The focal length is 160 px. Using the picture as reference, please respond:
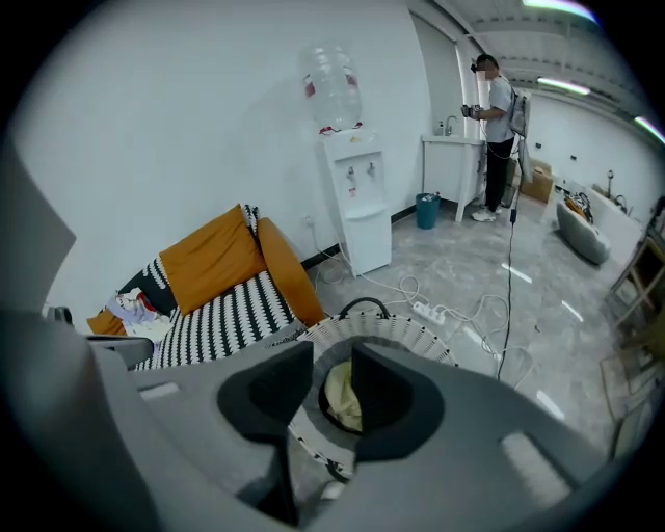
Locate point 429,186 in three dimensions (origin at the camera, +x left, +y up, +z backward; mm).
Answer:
(-986, 826, -1383)

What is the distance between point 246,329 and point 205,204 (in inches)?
28.42

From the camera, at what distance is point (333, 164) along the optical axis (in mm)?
623

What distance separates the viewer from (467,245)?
1.052 metres

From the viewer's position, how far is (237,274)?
64.9 cm

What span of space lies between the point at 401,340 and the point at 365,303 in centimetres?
47.1

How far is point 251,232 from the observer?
30.80 inches

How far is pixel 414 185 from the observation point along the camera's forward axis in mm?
1395

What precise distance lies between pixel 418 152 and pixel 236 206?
159.8 cm

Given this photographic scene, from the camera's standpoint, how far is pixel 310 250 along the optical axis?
1191mm

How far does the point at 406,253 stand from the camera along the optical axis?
3.748ft

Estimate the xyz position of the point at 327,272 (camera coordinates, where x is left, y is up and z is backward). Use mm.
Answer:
(49, -50, -1169)

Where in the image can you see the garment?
[342, 397]

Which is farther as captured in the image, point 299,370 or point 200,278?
point 200,278

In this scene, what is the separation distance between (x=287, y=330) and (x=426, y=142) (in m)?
1.850

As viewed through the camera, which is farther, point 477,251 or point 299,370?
point 477,251

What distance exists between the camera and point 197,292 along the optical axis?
589mm

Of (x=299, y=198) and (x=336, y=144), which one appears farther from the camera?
(x=299, y=198)
